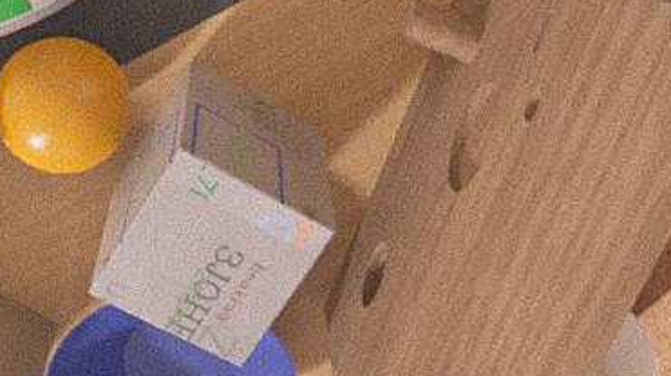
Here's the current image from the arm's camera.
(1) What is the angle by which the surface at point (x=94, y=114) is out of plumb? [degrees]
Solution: About 53 degrees
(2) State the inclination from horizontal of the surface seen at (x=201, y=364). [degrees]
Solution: About 0 degrees
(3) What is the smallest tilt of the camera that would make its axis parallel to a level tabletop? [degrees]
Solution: About 65 degrees
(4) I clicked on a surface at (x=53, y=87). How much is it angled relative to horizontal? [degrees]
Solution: About 35 degrees
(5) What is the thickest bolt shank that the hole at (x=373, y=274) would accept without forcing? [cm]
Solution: About 2.7 cm
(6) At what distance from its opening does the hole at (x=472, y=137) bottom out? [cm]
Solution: About 0.5 cm
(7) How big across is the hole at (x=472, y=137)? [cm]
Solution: About 4.0 cm
